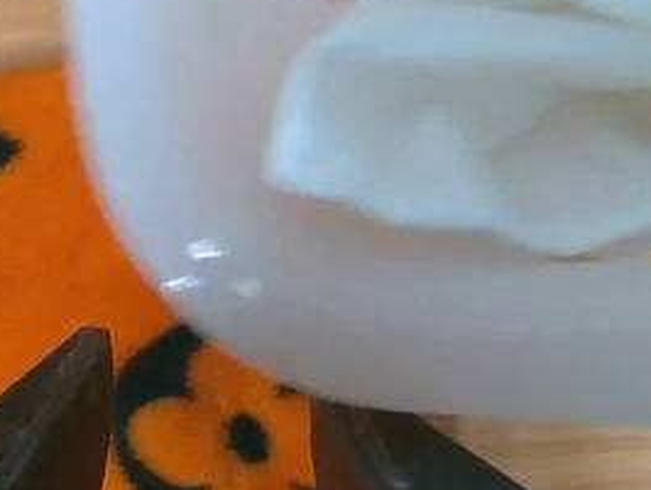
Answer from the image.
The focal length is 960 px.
- more distant: point column 422, row 113 or point column 55, row 72: point column 55, row 72
- point column 245, row 268 camera depth: 11 cm
- estimated depth of point column 632, row 153: 13 cm
- measured distance point column 422, row 113 to point column 632, row 153: 3 cm
- further back: point column 378, row 94 or point column 47, row 86: point column 47, row 86
- point column 378, row 439 depth from viewpoint: 10 cm
